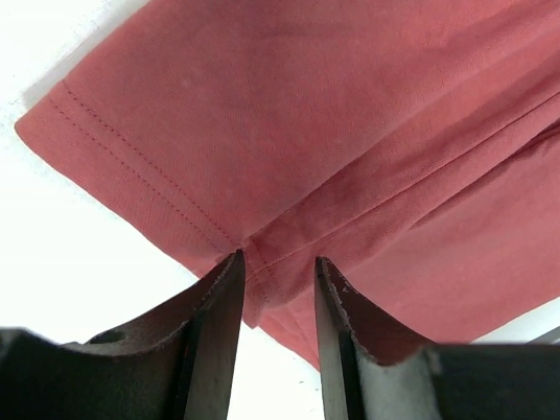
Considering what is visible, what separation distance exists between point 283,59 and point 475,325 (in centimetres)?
19.5

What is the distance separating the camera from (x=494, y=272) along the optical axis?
0.701 feet

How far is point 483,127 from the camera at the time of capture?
0.16m

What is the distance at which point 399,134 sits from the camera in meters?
0.16

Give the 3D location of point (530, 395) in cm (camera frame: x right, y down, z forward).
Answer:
(1.9, 1.4, 3.0)

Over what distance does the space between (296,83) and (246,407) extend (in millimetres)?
208

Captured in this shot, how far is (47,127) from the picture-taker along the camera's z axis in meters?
0.13

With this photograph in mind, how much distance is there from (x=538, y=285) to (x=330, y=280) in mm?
174

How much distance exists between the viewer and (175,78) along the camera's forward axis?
0.426 ft

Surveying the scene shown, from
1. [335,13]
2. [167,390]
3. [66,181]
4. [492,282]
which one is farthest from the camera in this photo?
[492,282]

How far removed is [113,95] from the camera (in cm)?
12.8

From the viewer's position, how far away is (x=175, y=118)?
13.6 centimetres

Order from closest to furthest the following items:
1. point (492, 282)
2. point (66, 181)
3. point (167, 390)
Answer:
point (167, 390), point (66, 181), point (492, 282)

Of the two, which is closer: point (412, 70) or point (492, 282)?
point (412, 70)

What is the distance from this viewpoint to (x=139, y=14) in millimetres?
122

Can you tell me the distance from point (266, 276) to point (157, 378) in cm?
10.7

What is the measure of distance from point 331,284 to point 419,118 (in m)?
0.08

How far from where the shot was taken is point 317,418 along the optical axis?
0.28 m

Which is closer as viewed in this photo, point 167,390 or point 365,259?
point 167,390

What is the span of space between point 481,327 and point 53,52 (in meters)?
0.25

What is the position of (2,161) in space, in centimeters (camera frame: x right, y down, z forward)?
(-9.6, -1.7, 14.4)

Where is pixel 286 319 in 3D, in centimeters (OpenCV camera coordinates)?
(0.4, 5.5, 20.6)
